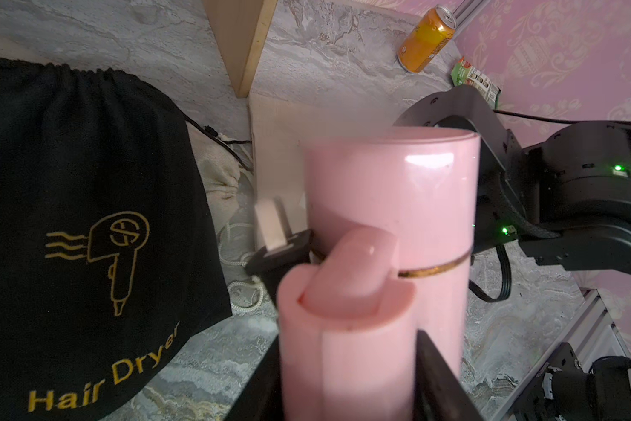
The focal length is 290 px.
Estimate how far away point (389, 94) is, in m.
0.549
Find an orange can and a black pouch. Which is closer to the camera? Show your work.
Orange can: at (434, 31), depth: about 52.6 cm
Black pouch: at (84, 274), depth: about 16.5 cm
Compare the depths: 16.5 < 52.6
Answer: black pouch
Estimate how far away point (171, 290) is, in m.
0.208
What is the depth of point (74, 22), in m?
0.318
